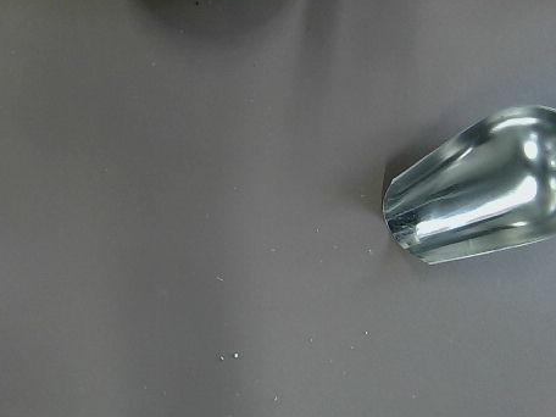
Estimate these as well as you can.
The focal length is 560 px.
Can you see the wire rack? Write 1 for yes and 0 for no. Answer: 0
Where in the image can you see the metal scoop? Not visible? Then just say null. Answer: (495, 184)
